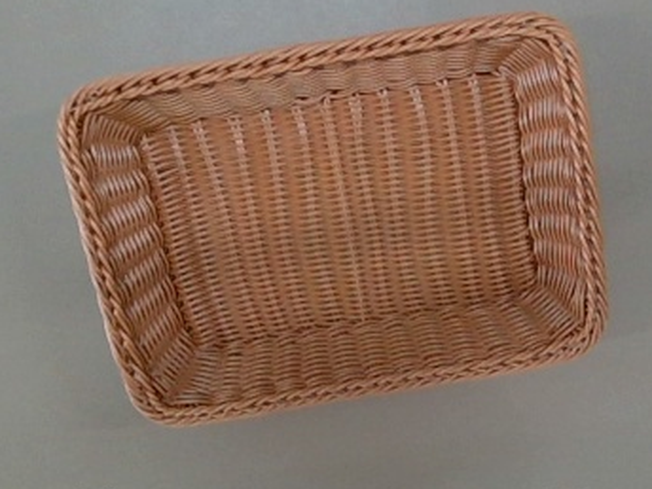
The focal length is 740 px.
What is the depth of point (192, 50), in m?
0.525
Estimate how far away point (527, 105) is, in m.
0.527
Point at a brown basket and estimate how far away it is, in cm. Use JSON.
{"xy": [344, 218], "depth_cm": 54.9}
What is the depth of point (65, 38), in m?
0.518
